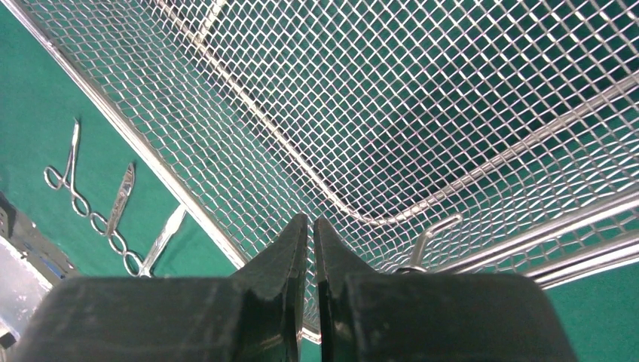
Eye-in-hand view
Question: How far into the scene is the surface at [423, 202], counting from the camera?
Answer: 0.173 m

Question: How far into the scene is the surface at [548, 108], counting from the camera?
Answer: 0.134 m

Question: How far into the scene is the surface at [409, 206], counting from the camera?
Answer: 0.177 m

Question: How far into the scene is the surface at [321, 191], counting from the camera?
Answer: 0.193 m

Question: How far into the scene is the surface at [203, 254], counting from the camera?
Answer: 0.276 m

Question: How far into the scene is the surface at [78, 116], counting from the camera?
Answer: 0.274 m

